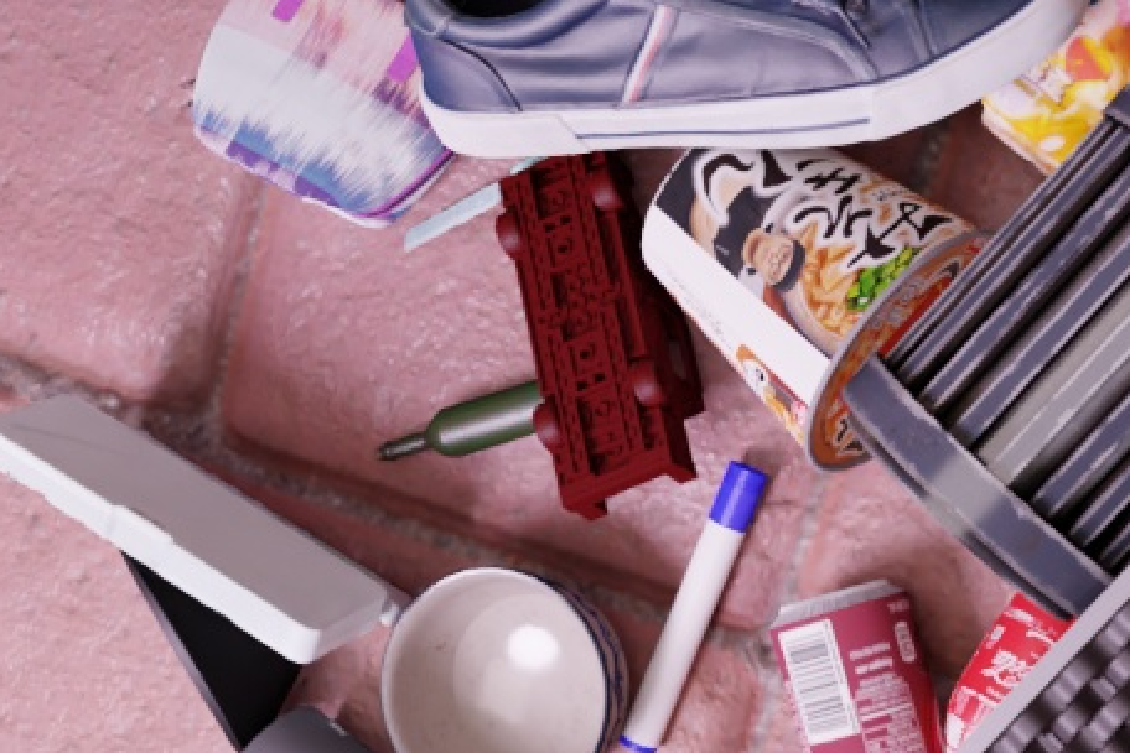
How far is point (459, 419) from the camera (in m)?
1.067
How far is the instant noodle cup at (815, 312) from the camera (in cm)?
97.5
